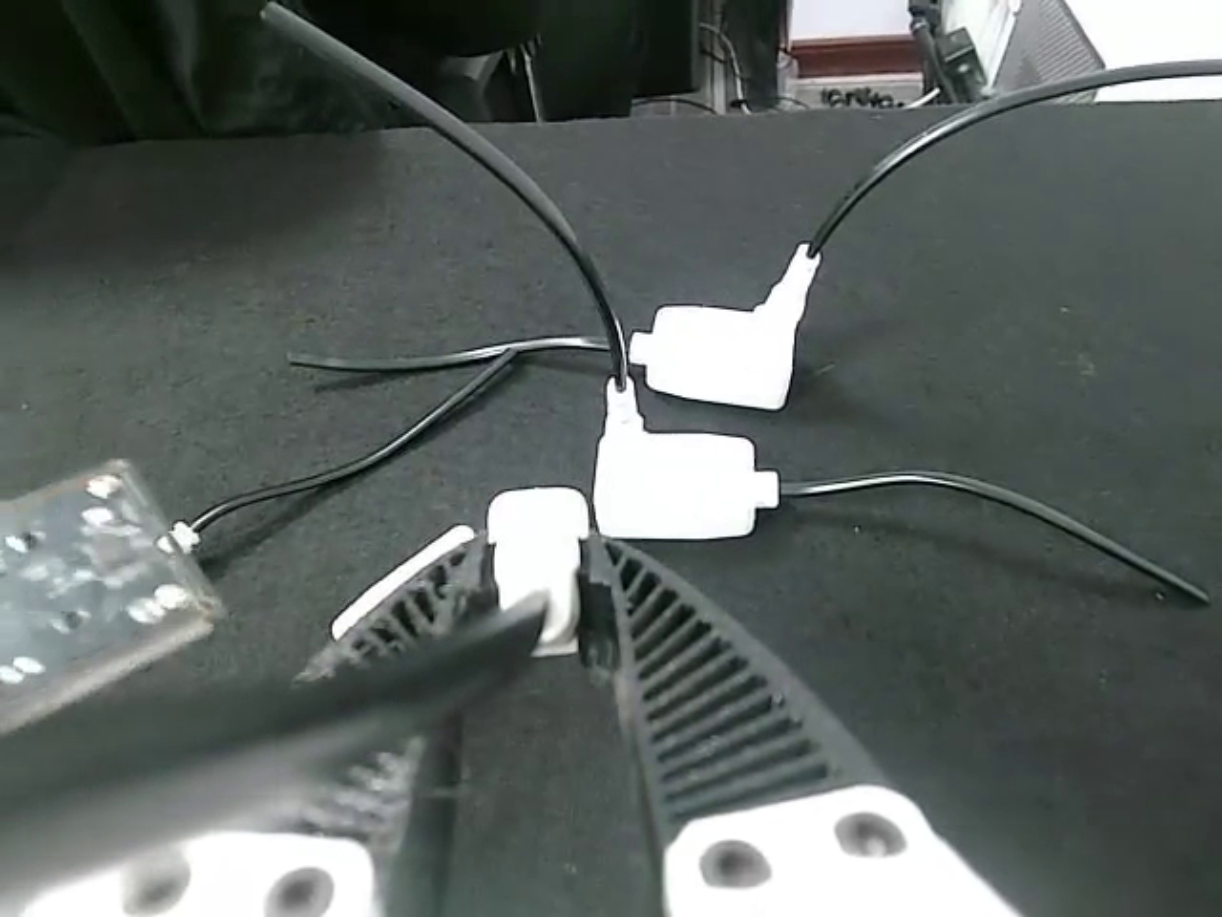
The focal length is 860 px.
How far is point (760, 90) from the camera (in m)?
1.29
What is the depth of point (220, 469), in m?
0.30
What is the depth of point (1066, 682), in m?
0.23
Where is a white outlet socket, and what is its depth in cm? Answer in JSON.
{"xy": [678, 484], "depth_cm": 25.7}
